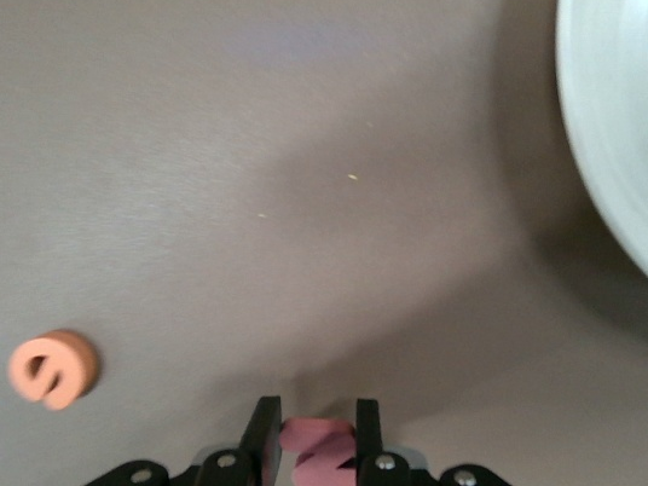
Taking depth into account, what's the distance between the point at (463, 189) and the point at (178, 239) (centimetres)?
10.0 centimetres

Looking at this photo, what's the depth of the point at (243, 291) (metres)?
0.167 metres

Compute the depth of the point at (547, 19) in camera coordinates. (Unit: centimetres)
14.6 centimetres

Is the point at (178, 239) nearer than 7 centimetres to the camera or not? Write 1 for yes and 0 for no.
0

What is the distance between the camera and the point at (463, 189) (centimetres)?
15.6 centimetres

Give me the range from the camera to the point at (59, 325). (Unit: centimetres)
17.3 centimetres

